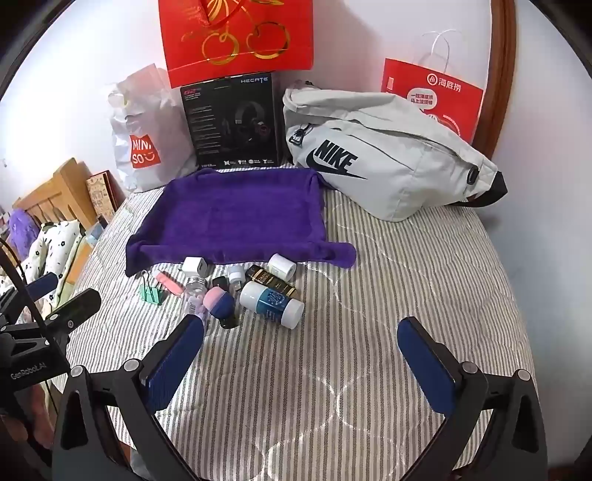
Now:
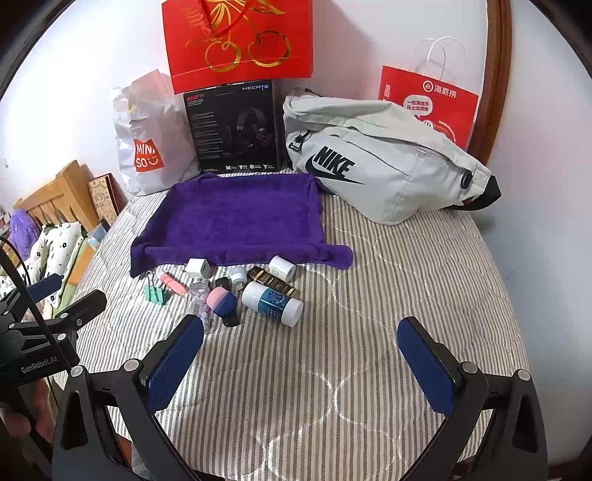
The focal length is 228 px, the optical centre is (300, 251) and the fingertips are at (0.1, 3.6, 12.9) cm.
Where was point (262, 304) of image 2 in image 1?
[261, 305]
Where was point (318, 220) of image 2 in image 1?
[319, 217]
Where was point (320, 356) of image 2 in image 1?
[322, 359]
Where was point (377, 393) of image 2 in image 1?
[381, 398]
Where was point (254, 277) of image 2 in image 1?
[253, 276]
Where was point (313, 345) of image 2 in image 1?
[314, 348]
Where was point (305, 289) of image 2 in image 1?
[306, 289]
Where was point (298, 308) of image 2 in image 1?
[299, 309]
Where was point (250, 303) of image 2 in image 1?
[248, 303]
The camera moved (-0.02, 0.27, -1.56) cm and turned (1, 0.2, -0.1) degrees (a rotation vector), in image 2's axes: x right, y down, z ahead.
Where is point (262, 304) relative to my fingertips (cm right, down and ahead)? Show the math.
In image 1: (261, 305)
Lens distortion: small
With the camera's turn undone = (261, 305) rotated by (-1, -0.2, 0.1) degrees = (260, 309)
Parallax in y = 309 - 304 = 5 px, too small to triangulate
Depth: about 28.0 cm
Right of the camera: about -4.8 cm
Down from the camera: about 6.7 cm
Offset = (right, down, depth) - fingertips = (-4.8, 6.7, 28.0) - (0.1, 3.6, 12.9) = (-4.9, 3.1, 15.1) cm
Between the fingers? no
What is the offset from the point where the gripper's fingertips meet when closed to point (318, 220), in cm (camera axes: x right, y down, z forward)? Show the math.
In image 1: (319, 217)
Lens distortion: small
With the camera's turn undone = (319, 217) rotated by (-1, -0.2, 0.1) degrees = (318, 221)
Parallax in y = 221 - 220 = 1 px, too small to triangulate
Depth: about 37.1 cm
Right of the camera = (x - centre x) * depth / focal length = (318 - 300) * 37.1 / 228 = 2.9 cm
Down from the camera = (y - centre y) * depth / focal length = (220 - 251) * 37.1 / 228 = -5.0 cm
Offset = (right, down, depth) - fingertips = (2.9, -5.0, 37.1) - (0.1, 3.6, 12.9) = (2.8, -8.6, 24.2) cm
Between the fingers? no
